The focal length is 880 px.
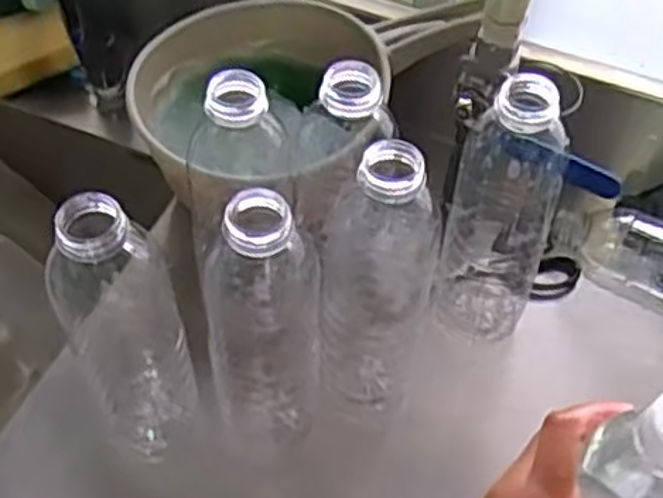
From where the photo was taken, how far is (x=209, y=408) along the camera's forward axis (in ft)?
1.850

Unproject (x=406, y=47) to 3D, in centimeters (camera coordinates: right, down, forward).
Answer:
(5.3, -14.2, 62.0)

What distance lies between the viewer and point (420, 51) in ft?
2.048

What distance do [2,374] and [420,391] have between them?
31.2cm

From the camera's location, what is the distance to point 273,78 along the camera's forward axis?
67.7cm

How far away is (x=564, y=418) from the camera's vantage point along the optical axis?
0.397m

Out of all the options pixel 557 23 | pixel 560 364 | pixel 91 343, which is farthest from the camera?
pixel 557 23

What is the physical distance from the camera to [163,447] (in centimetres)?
55.2

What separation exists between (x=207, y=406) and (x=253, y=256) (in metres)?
0.192

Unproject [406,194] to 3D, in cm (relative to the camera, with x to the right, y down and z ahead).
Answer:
(3.6, -2.6, 42.5)

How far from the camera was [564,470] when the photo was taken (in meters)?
0.385

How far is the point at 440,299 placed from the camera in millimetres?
608

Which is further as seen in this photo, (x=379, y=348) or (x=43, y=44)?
(x=43, y=44)

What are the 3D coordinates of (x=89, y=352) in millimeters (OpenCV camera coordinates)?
(-140, 60, 505)

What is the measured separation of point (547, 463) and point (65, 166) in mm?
481

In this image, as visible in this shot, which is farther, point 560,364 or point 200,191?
point 560,364

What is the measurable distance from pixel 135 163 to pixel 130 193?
0.086 ft

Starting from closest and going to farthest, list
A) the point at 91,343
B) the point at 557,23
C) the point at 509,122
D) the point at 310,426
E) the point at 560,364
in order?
the point at 509,122 → the point at 91,343 → the point at 310,426 → the point at 560,364 → the point at 557,23

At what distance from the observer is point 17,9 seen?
2.539 ft

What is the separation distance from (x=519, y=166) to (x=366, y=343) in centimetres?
16.3

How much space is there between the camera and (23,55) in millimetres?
729

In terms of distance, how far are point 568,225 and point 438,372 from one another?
147 mm
